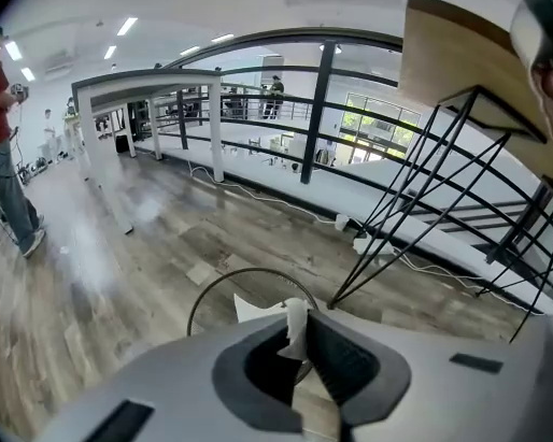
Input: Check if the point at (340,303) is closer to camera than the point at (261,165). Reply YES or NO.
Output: YES
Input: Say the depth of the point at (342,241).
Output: around 0.825m
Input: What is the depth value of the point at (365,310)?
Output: around 0.517m
